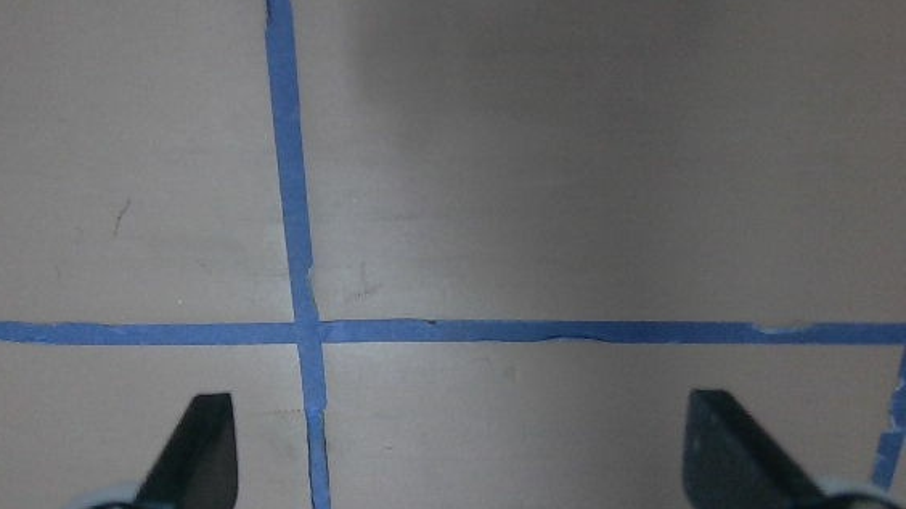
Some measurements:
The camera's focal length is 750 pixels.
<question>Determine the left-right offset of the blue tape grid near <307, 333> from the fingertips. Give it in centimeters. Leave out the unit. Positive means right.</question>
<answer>-5.5</answer>
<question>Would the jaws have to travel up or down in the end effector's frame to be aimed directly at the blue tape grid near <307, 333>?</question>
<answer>down</answer>
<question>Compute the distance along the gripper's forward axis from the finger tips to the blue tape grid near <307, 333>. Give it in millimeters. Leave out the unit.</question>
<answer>143</answer>
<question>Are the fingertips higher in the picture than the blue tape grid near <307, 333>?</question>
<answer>no</answer>
